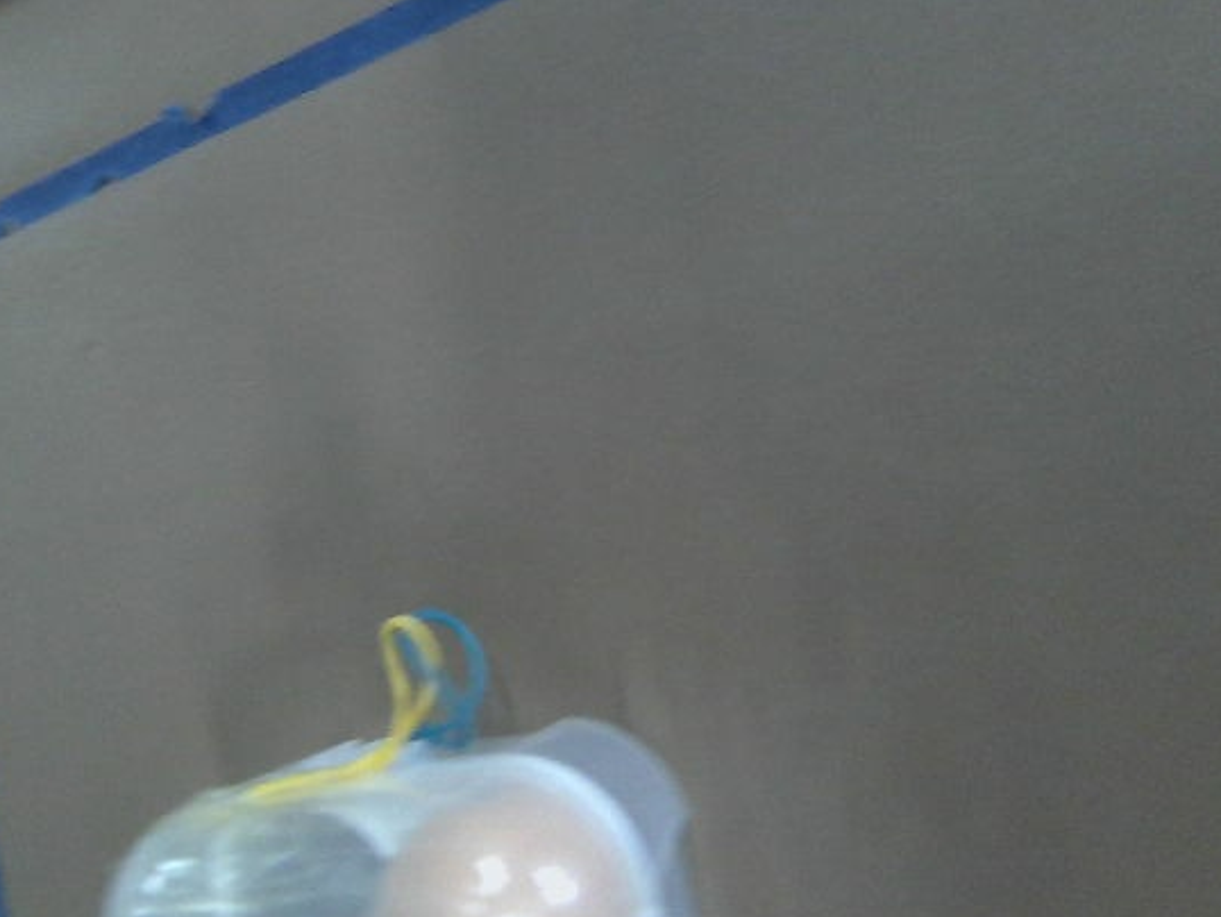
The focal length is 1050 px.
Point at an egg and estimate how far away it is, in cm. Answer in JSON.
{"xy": [511, 886], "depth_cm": 17.4}
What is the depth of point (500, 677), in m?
0.231
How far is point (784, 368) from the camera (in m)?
0.205
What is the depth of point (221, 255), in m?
0.259
